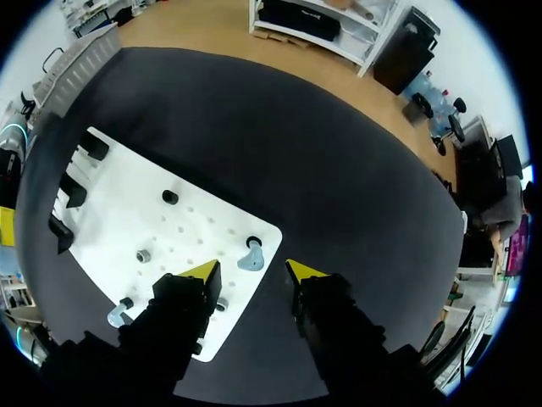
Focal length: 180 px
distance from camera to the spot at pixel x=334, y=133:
17.4 cm.
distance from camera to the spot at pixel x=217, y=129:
16.7 cm.
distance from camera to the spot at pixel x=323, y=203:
15.8 cm.
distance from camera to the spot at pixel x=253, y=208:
15.4 cm.
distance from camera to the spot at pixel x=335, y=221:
15.6 cm.
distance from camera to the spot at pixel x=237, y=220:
14.7 cm.
